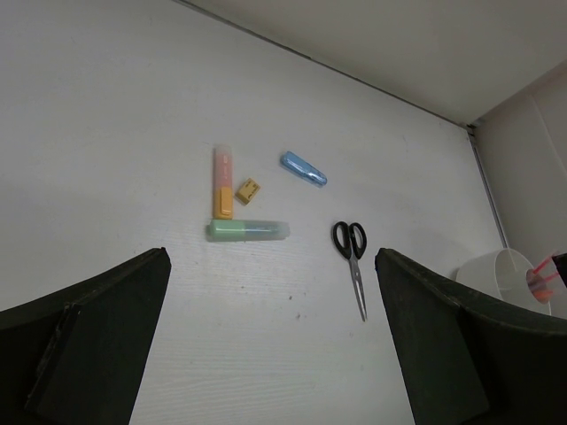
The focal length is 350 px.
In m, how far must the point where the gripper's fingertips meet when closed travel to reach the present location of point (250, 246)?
0.326

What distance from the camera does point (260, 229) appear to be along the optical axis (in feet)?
1.560

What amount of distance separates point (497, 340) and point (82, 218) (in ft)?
1.365

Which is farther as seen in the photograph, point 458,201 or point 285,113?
point 458,201

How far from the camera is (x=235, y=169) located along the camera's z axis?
50.9cm

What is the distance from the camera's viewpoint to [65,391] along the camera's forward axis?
0.267ft

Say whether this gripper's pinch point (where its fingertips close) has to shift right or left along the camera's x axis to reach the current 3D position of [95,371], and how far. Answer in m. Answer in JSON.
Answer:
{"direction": "left", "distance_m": 0.046}

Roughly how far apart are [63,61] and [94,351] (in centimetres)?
48.7

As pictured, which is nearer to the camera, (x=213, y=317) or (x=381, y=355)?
(x=213, y=317)

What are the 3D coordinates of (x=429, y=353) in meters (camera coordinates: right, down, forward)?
(0.040, 0.038, 0.097)

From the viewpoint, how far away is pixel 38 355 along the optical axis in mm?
73

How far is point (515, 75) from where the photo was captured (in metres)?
0.795

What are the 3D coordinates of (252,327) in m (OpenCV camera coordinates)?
(-0.041, 0.136, 0.429)

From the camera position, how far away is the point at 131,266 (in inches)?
4.67

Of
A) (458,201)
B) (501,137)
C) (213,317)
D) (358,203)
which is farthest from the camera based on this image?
(501,137)

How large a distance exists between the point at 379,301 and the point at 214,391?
0.284 m

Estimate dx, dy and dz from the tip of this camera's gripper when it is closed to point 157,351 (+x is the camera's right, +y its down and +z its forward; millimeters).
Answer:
(-132, 126, 219)

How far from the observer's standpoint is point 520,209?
0.840 meters

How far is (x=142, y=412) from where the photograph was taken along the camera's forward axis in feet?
1.096

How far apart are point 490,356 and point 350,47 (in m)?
0.750

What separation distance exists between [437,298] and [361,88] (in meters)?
0.744

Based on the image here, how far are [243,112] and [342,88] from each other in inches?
10.41

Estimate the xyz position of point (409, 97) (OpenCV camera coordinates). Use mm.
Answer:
(304, -295, 849)

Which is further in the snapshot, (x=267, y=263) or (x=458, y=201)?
(x=458, y=201)

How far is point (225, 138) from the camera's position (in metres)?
0.522

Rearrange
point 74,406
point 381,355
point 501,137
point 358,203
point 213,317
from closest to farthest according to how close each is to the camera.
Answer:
1. point 74,406
2. point 213,317
3. point 381,355
4. point 358,203
5. point 501,137

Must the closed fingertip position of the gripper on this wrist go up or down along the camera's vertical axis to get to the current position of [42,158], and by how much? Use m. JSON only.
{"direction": "up", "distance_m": 0.084}
